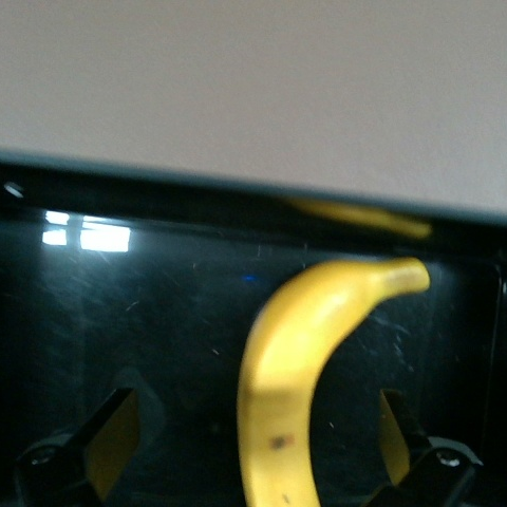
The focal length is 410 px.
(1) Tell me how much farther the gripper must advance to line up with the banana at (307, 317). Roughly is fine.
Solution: 3 cm.
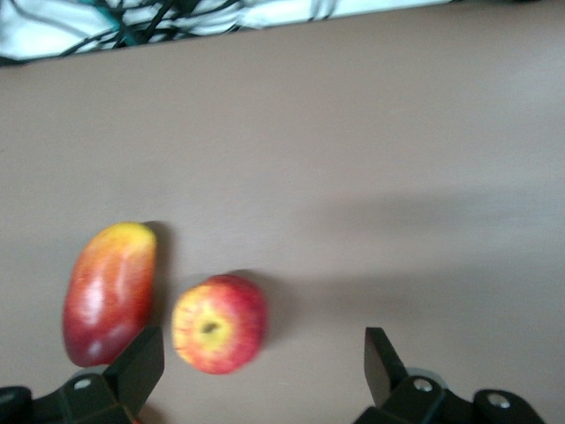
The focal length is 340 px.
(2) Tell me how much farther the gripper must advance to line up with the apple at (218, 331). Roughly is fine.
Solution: 7 cm.
